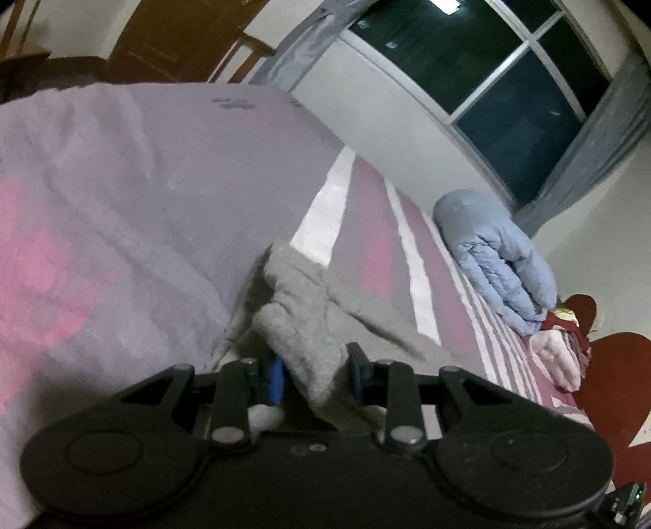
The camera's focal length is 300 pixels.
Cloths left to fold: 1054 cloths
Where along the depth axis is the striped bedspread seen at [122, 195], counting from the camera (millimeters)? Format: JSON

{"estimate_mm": 190}

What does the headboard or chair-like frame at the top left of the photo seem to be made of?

It seems to be made of wood.

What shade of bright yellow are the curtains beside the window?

The curtains aren't yellow; they are grey.

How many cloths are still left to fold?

There are 1054 cloths left to fold.

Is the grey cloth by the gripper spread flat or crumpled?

Crumpled and bunched up

